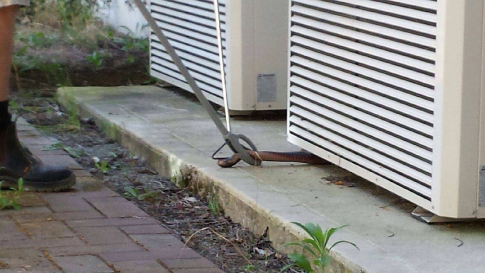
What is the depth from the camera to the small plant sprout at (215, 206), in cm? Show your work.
Edge pixels: (211, 195), (217, 216)
True span parallel to the image plane ≈ 8.4 cm
Span in pixels = sqrt((217 - 211)^2 + (216 - 195)^2) = 22 px
Focal length ≈ 1470 px
Depth = focal length * true span / span in pixels = 1470 * 8.4 / 22 = 561.3 cm
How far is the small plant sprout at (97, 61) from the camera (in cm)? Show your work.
Edge pixels: (88, 54), (101, 67)
True span parallel to the image plane ≈ 13.5 cm
Span in pixels = sqrt((101 - 88)^2 + (67 - 54)^2) = 18 px
Depth = focal length * true span / span in pixels = 1470 * 13.5 / 18 = 1102.5 cm
